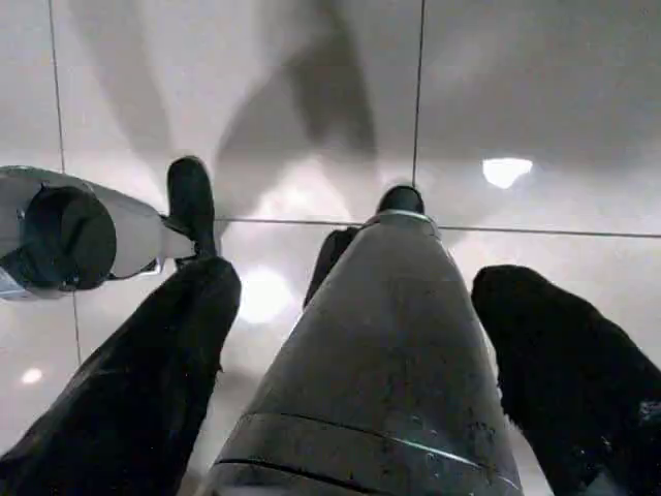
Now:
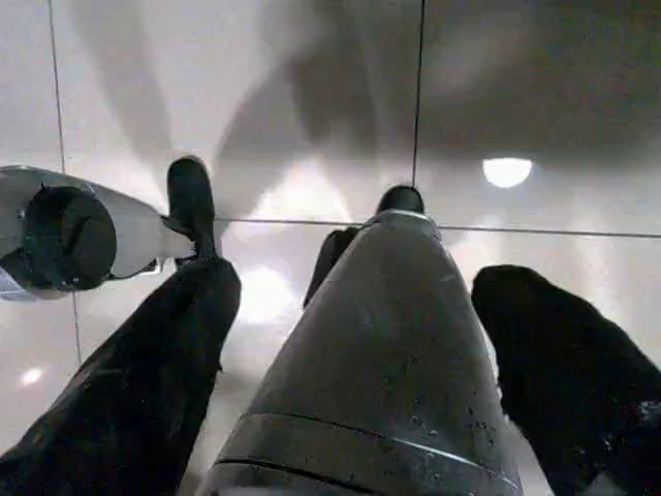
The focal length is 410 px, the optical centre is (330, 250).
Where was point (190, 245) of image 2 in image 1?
[190, 245]
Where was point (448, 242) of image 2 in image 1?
[448, 242]
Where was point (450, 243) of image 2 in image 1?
[450, 243]
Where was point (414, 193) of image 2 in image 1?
[414, 193]
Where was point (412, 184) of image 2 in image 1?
[412, 184]
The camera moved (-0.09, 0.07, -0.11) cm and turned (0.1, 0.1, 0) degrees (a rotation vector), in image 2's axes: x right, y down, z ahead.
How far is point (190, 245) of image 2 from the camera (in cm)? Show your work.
Match in image 1: (190, 245)
Lens distortion: small
With the camera's turn undone = (190, 245) rotated by (-0.1, -0.1, 0) degrees = (189, 246)
Parallax in x = 189 − 190 = -1 px, too small to triangulate
Depth by eye ≈ 48.2 cm
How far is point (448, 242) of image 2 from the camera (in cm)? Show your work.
Match in image 1: (448, 242)
Lens distortion: small
With the camera's turn undone = (448, 242) rotated by (-0.1, -0.1, 0) degrees = (447, 243)
Parallax in x = 447 − 448 = -1 px, too small to triangulate
Depth by eye ≈ 48.7 cm
